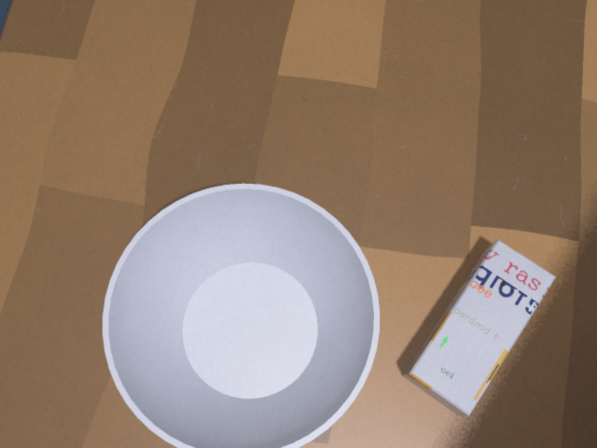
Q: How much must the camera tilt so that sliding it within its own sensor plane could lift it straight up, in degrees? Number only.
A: 74
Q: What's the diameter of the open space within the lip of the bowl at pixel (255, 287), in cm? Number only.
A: 10
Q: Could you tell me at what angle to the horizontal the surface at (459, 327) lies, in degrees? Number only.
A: 0
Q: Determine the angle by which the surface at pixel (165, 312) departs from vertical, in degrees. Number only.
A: 29
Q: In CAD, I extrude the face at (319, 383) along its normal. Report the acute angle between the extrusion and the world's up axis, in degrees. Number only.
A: 62
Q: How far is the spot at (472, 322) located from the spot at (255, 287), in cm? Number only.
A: 9
